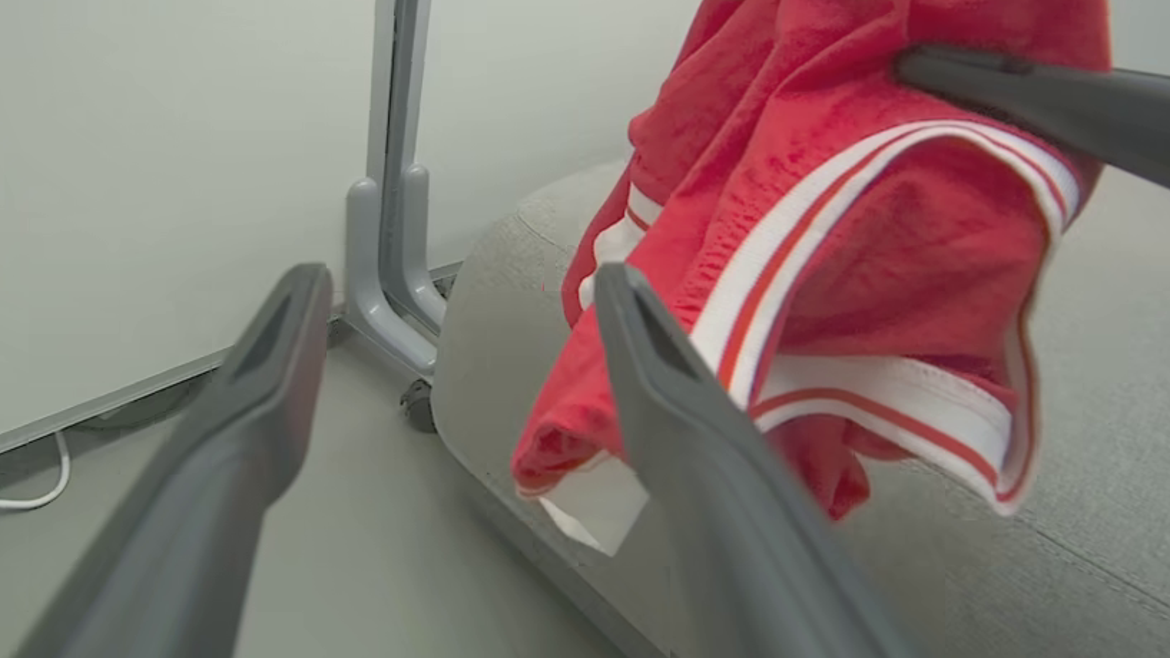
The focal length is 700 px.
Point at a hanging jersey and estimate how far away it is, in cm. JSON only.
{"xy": [859, 172], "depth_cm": 15.8}
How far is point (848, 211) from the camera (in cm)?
15.7
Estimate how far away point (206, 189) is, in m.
0.659
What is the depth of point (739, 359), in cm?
13.8
